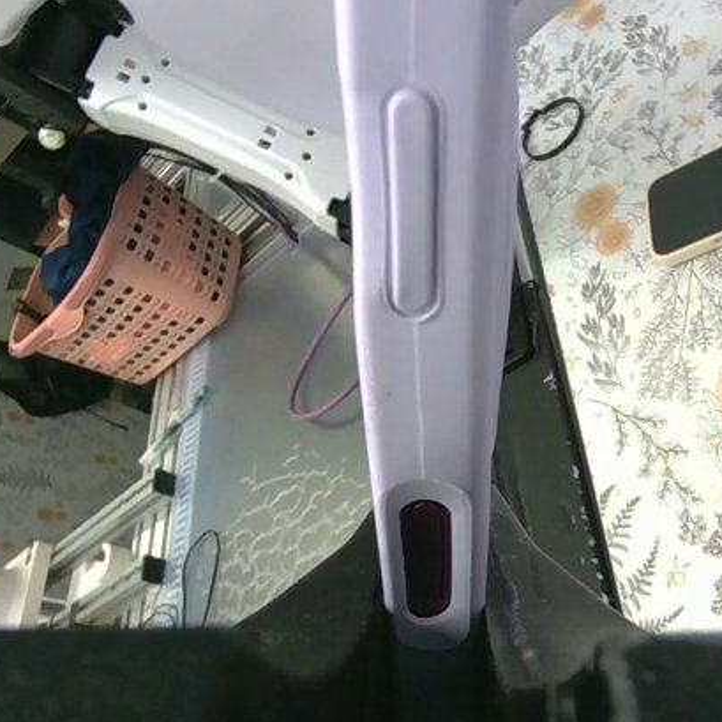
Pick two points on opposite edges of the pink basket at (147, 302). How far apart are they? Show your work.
True size ~ 25.9 cm
Edge pixels: (64, 360), (207, 216)
Size in pixels = sqrt((207 - 64)**2 + (360 - 216)**2) = 203 px
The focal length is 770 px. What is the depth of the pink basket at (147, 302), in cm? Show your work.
Distance = focal length * true size / size in pixels = 770 * 25.9 / 203 = 98.2 cm
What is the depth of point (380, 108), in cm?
5.9
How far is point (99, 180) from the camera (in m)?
0.849
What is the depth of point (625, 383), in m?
0.503
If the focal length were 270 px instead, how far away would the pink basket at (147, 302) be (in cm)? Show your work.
Distance = focal length * true size / size in pixels = 270 * 25.9 / 203 = 34.4 cm
